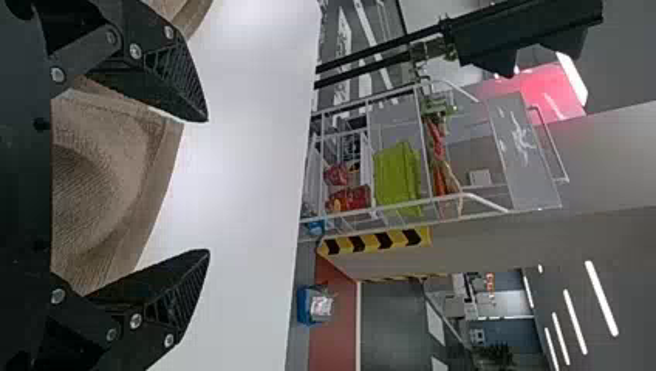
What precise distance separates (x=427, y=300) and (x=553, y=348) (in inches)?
224.40

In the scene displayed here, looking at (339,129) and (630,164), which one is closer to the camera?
(630,164)

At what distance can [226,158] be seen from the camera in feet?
1.36

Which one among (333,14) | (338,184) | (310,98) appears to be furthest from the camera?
(333,14)

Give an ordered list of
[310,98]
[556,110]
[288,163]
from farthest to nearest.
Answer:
[556,110]
[310,98]
[288,163]

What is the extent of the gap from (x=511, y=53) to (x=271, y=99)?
190.5 centimetres

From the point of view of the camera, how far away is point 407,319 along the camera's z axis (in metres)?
4.57

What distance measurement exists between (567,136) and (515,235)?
705mm

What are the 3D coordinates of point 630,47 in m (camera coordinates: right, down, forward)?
(2.809, -1.295, 3.153)

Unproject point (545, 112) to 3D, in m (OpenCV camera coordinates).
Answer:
(1.480, -0.503, 2.323)

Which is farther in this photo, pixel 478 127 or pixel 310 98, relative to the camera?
pixel 478 127

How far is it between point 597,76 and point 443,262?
10.585ft

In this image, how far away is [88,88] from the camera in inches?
10.08

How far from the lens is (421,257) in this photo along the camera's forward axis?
2.42 metres

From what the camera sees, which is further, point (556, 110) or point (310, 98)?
point (556, 110)

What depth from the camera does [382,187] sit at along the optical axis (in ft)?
5.38

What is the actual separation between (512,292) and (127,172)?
41.634 ft

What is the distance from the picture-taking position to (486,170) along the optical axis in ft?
7.16

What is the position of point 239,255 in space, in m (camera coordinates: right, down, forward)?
(-0.114, 0.087, 0.406)

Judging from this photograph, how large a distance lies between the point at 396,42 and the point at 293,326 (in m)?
1.81

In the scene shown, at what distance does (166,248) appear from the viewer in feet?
1.02

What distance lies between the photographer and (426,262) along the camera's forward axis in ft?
8.18

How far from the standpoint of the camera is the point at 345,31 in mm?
4270
